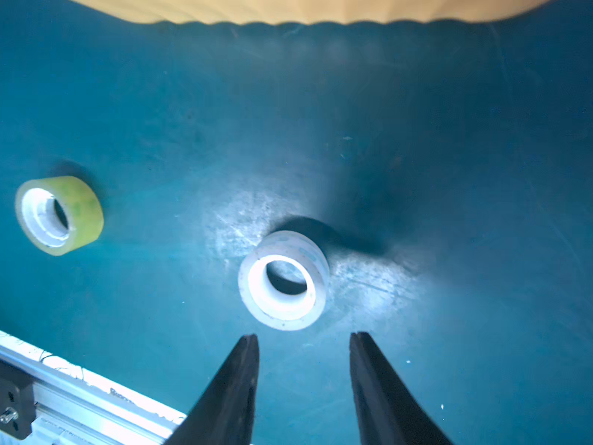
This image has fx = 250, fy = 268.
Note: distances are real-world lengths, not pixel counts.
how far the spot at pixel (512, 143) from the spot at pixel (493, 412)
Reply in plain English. Looks like 13.7cm.
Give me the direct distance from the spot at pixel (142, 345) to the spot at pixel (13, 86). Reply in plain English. It's about 17.7cm.
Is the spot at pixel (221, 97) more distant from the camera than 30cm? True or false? False
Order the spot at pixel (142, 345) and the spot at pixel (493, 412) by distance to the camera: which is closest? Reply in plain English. Looks like the spot at pixel (493, 412).
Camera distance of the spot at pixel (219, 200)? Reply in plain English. I'd estimate 14.4cm.
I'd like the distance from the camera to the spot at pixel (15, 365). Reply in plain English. About 22.3cm.
